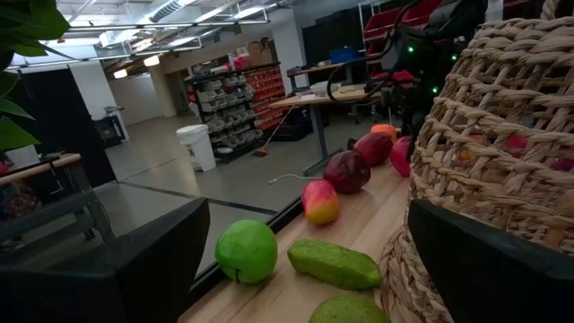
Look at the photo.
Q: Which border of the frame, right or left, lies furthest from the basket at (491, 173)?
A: left
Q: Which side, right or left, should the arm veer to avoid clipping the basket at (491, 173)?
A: left
